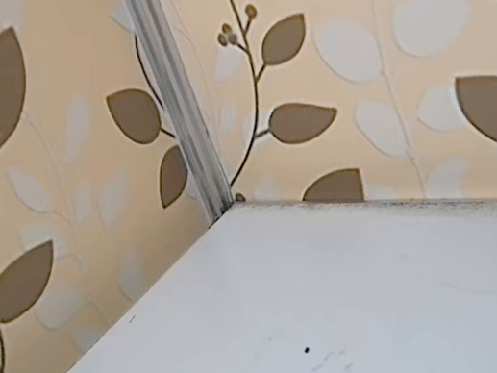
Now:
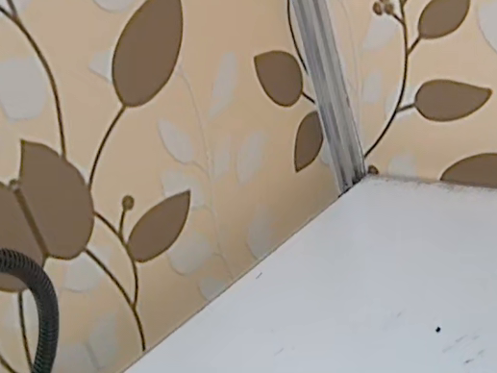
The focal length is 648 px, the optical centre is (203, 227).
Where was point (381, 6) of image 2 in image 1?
[225, 37]
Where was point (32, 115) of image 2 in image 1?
out of view
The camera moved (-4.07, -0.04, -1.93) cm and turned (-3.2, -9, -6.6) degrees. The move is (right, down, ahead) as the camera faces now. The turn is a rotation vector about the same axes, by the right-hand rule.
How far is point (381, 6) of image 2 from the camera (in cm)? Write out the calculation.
In image 1: (225, 37)
Lens distortion: small, but non-square pixels can throw off triangulation
Estimated depth ≈ 83.3 cm
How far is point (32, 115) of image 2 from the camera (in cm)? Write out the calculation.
In image 1: out of view, so can't triangulate
Estimated depth ≈ 69.7 cm
